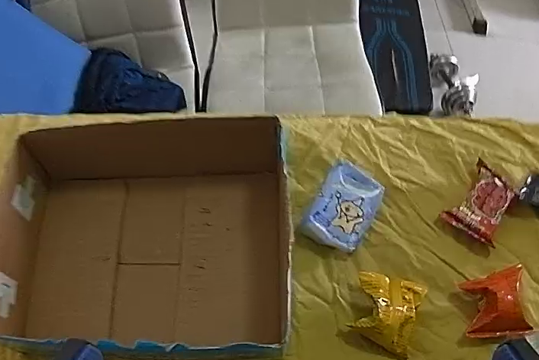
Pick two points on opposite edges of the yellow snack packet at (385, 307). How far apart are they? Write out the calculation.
Actual span: about 7.5 cm
Edge pixels: (374, 343), (394, 279)
Apparent span = sqrt((394 - 374)^2 + (343 - 279)^2) = 67 px
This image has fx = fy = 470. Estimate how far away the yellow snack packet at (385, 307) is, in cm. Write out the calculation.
Depth = focal length * actual span / apparent span = 470 * 7.5 / 67 = 52.6 cm
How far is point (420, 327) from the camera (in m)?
0.52
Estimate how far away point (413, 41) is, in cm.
162.0
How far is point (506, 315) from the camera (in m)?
0.48
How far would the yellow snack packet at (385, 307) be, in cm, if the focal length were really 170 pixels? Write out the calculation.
Depth = focal length * actual span / apparent span = 170 * 7.5 / 67 = 19.0 cm
